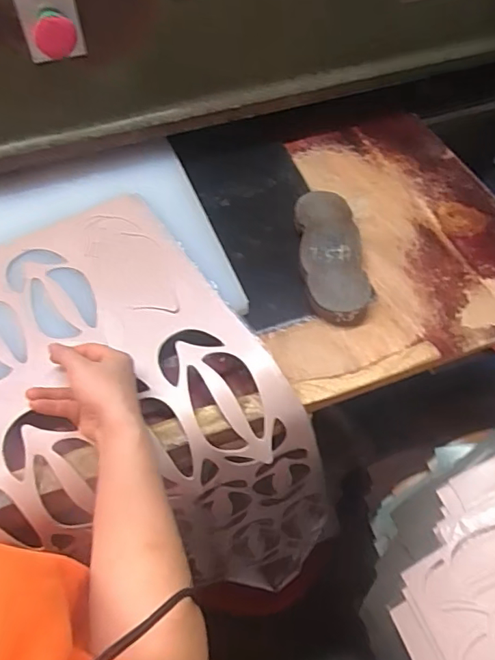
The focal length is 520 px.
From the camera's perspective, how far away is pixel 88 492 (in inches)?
19.82

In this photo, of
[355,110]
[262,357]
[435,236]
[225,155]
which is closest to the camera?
[262,357]

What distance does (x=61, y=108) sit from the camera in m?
0.631

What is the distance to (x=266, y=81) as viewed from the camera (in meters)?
0.707

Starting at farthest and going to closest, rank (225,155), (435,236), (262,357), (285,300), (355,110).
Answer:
(355,110) → (225,155) → (435,236) → (285,300) → (262,357)

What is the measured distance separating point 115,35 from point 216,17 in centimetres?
12.3

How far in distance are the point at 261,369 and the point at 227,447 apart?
0.088 metres

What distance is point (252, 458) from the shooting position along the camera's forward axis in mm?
548

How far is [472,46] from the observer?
0.777 metres

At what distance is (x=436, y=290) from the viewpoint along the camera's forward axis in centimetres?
65.4

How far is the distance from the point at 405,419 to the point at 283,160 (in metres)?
0.454

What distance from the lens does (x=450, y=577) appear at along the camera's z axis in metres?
0.556

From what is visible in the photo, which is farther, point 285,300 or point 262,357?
point 285,300

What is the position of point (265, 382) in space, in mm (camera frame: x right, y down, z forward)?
(19, 55, 541)

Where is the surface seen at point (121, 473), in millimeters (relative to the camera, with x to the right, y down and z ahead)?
(-101, 115, 420)

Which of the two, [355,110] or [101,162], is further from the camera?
[355,110]

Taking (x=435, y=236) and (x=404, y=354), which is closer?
(x=404, y=354)

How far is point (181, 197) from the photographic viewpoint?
702 millimetres

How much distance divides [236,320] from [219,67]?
1.135 feet

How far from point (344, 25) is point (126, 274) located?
445 millimetres

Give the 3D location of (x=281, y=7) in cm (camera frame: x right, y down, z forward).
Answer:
(4.2, -40.0, 65.0)

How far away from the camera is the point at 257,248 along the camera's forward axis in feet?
2.250

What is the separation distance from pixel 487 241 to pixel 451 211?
0.230 ft
